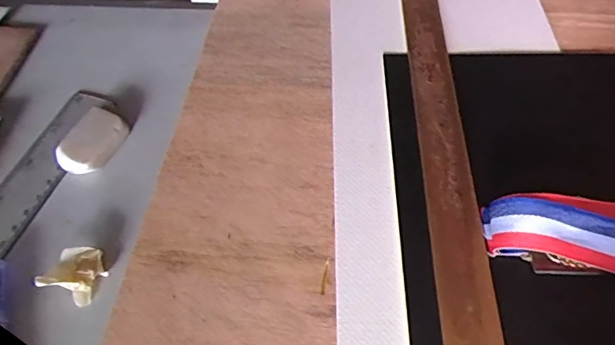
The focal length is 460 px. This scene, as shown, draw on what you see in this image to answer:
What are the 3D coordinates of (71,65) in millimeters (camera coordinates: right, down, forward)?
(-155, -70, 301)

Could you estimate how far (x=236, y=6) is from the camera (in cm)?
32.8

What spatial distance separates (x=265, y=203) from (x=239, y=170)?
0.026 m

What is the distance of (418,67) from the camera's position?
28.4cm

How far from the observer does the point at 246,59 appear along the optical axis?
0.979 ft

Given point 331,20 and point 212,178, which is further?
point 331,20

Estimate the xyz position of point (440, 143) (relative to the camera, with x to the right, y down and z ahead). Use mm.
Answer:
(72, -16, 249)

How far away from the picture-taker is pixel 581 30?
1.009 ft

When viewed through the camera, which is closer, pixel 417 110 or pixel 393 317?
pixel 393 317

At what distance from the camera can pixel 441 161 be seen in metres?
0.242

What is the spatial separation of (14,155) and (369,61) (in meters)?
0.222

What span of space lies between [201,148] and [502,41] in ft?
0.675

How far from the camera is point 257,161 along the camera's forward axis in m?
0.252

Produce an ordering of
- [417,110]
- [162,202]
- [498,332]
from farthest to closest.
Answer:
[417,110] > [162,202] > [498,332]

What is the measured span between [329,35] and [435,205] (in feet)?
0.477

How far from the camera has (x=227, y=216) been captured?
233 millimetres

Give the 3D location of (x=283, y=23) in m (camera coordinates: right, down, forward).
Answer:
(-0.016, -0.102, 0.315)

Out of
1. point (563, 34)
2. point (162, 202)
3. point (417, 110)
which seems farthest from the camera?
point (563, 34)

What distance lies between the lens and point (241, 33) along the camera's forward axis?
0.312 meters

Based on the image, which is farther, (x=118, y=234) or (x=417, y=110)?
(x=417, y=110)

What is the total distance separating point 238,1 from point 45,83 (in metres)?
0.141

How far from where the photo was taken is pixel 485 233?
222 millimetres

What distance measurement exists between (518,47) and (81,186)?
0.281 metres
